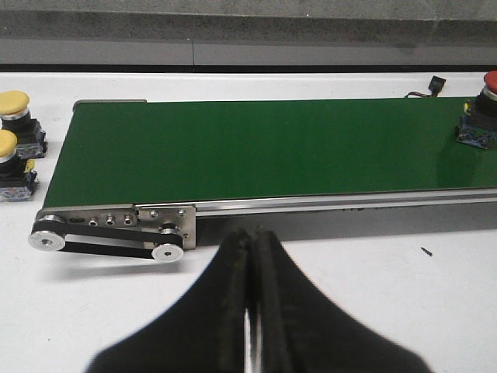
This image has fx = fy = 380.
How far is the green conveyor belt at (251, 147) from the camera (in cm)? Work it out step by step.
True size ≈ 41.6 cm
Edge pixels: (60, 155), (453, 139)
Size in the image = √((453 − 60)² + (155 − 139)²) = 393 px
Depth = focal length × true size / size in the image = 380 × 41.6 / 393 = 40.2 cm
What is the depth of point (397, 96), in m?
0.613
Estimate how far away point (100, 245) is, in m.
0.339
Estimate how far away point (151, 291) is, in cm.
35.5
